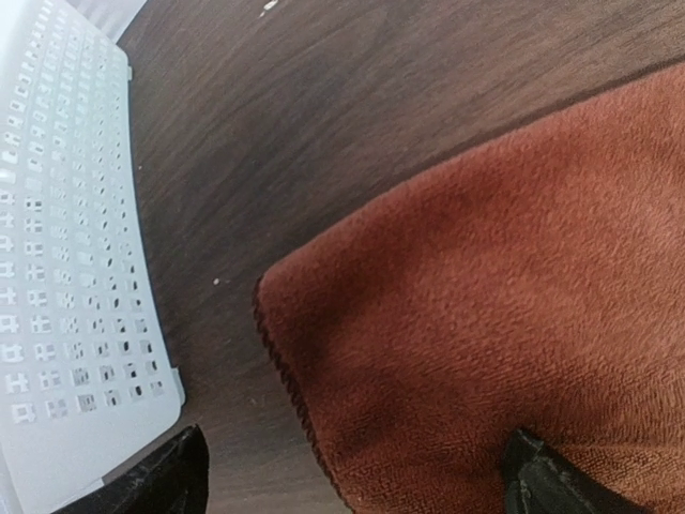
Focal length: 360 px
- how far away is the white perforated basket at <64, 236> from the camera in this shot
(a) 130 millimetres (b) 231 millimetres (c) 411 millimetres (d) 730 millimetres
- a
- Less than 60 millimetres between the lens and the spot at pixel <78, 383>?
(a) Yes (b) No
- b
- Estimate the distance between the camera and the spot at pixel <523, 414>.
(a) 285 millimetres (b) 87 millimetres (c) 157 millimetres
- b
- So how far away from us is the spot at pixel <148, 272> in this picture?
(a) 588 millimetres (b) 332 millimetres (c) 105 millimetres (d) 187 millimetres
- d
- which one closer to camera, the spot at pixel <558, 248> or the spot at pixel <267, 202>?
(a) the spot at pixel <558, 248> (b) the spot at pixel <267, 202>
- a
